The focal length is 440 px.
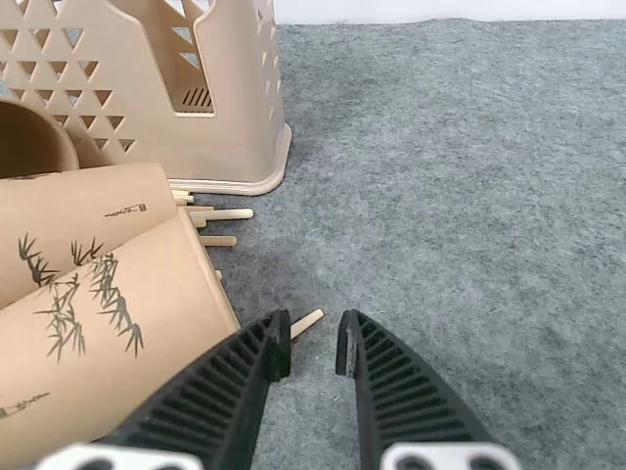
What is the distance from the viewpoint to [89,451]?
0.07 metres

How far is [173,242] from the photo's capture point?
0.16 meters

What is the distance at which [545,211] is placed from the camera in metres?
0.26

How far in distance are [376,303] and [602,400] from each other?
4.13 inches

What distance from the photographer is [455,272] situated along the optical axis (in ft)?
0.76

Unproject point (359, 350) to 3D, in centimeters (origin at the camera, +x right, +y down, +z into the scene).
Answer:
(0.8, 2.8, 10.7)

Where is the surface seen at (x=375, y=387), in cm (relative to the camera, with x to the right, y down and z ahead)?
(1.1, 3.3, 9.5)

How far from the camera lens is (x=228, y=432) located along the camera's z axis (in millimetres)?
82

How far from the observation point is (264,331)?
0.12 metres

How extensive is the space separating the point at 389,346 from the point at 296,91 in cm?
27.2

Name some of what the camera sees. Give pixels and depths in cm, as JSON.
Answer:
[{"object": "basket", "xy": [148, 88], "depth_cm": 21.8}, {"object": "cup", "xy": [109, 295], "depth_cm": 14.5}]

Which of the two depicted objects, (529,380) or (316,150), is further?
(316,150)

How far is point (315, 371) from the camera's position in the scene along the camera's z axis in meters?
0.20

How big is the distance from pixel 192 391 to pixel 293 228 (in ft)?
0.55

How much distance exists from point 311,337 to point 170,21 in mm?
199

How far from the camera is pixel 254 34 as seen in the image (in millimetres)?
204

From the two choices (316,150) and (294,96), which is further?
(294,96)

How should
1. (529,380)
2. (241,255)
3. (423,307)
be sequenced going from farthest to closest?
(241,255) → (423,307) → (529,380)
